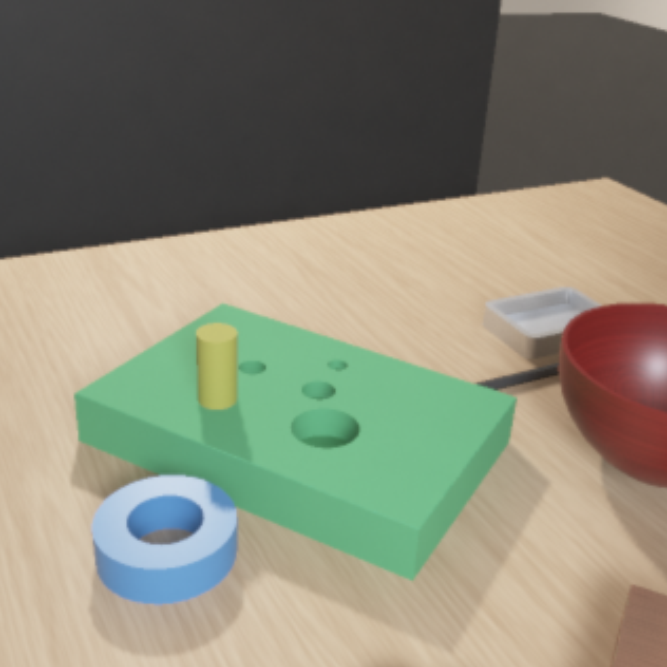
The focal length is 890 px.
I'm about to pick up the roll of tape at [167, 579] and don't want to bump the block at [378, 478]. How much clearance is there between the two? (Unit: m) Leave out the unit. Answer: 0.011
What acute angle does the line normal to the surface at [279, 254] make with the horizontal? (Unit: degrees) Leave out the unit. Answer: 90
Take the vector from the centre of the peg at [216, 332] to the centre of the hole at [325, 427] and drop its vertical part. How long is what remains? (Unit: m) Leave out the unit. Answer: 0.058
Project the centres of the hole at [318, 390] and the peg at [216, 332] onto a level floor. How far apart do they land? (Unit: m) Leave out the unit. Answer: 0.051
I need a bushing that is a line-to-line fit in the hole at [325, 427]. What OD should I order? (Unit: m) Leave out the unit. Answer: 0.033
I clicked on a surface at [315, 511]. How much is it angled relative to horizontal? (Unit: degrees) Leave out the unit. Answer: 90
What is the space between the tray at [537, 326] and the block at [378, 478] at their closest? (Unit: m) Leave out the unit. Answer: 0.093
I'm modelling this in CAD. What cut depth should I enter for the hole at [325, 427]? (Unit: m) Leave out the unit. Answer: 0.016
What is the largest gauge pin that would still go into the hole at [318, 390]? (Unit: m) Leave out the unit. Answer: 0.018
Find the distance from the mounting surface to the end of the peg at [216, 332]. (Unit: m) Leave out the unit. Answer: 0.038
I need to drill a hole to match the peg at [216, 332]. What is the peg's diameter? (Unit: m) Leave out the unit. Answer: 0.019
